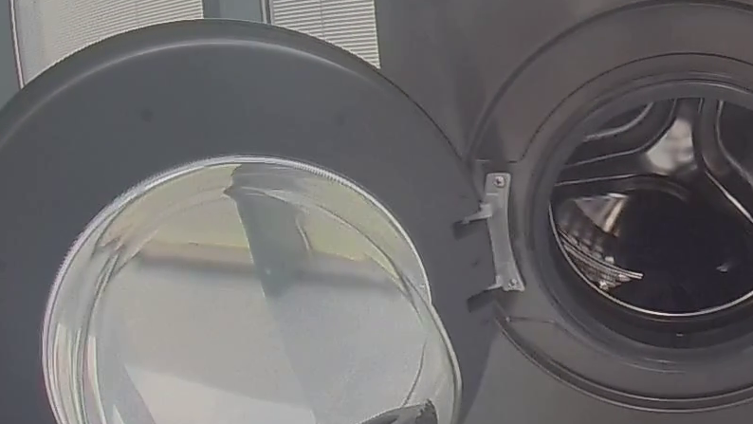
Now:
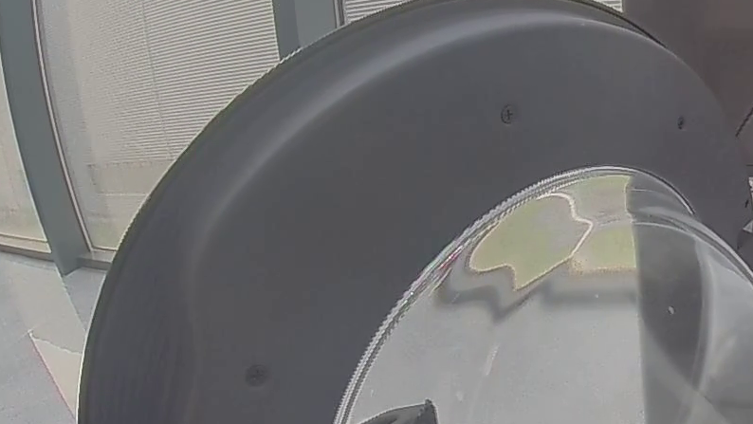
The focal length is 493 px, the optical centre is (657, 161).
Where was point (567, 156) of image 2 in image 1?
[207, 145]
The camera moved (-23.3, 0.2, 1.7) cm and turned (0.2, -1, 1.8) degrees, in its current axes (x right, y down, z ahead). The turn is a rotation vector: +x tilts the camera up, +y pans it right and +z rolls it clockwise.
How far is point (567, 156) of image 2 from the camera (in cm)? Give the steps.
Match in image 1: (207, 145)
Lens distortion: too large to triangulate
Depth by eye ≈ 22.8 cm
